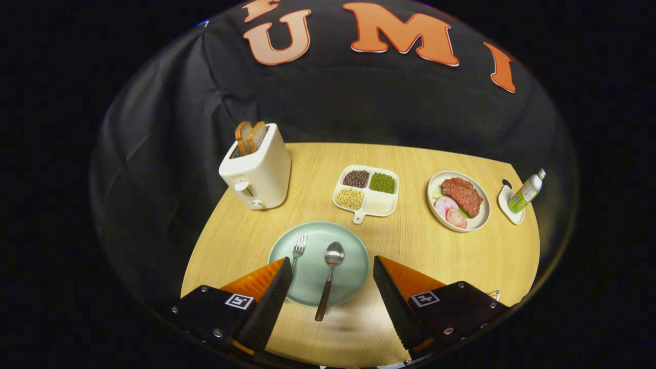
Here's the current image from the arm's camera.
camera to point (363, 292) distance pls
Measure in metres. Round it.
~0.26 m
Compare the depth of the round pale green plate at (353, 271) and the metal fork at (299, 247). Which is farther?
the metal fork
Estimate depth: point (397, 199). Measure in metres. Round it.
~0.40 m
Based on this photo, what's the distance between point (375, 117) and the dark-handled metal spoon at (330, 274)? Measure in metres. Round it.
~0.59 m
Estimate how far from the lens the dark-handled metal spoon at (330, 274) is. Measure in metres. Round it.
~0.29 m
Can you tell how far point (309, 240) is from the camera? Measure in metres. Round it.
~0.35 m
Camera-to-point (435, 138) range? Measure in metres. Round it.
~0.54 m
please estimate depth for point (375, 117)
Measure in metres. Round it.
~0.55 m
